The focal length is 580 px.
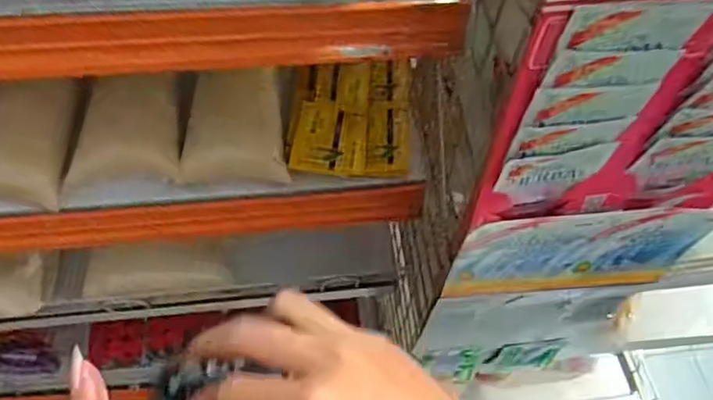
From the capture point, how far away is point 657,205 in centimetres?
36.5

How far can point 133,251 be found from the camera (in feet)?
2.03

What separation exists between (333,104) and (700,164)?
296 mm

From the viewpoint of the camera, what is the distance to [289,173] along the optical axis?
0.49m

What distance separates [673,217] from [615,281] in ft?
0.30

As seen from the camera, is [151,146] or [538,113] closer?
[538,113]

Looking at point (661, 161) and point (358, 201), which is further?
point (358, 201)

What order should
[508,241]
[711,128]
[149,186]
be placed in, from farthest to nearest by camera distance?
[149,186] → [508,241] → [711,128]

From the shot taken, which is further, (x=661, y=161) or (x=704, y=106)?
(x=661, y=161)

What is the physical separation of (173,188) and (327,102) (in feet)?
0.51

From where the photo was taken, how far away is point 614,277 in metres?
0.44

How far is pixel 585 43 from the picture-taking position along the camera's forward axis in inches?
9.49

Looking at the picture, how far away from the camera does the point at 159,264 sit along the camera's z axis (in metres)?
0.62

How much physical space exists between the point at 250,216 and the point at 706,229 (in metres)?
0.35

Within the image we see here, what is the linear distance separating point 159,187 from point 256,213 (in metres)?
0.08

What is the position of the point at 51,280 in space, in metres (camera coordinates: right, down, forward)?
(-0.320, 0.085, 0.606)

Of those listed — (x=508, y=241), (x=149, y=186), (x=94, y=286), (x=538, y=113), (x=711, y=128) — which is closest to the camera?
(x=538, y=113)

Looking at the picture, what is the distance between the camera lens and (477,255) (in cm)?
38.7

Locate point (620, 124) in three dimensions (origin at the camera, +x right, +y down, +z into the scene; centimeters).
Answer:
(13.0, -3.7, 28.6)

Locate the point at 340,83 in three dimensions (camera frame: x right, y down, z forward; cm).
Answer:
(-1.5, -11.0, 54.2)

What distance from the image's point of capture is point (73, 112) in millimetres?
487

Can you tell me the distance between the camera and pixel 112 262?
613mm

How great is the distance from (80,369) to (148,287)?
362 mm
